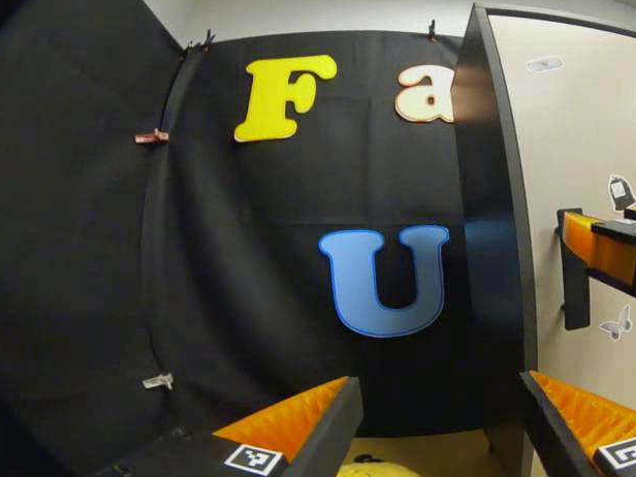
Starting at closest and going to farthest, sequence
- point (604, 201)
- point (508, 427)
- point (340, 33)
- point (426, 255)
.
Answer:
point (604, 201)
point (508, 427)
point (426, 255)
point (340, 33)

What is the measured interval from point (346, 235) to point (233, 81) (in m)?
0.621

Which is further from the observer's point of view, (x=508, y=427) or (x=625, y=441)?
(x=508, y=427)

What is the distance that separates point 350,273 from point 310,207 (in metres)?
0.203

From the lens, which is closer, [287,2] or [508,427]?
[508,427]

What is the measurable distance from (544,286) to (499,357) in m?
0.176

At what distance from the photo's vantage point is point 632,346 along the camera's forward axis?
0.795 ft

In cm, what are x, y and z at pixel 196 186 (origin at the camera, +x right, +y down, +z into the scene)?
(-33.1, -14.6, 83.4)

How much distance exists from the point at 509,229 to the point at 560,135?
0.472ft

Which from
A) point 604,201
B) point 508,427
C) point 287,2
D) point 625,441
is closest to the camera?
point 625,441

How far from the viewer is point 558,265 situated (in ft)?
0.920

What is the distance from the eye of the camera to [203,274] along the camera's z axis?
0.818 meters

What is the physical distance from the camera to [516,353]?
317 mm

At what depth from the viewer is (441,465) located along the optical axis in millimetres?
560

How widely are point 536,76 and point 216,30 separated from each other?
1.383 m

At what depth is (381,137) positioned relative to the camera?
2.647ft

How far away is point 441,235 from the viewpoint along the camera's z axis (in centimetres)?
75.1

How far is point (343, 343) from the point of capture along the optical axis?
770mm

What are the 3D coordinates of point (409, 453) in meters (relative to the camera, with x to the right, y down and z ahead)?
(0.166, 0.610, 0.641)

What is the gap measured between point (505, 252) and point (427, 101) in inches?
25.82

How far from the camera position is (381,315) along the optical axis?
759 millimetres

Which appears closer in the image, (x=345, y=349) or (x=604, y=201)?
(x=604, y=201)

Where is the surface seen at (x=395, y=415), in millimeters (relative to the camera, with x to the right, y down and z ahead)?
(162, 531, 743)
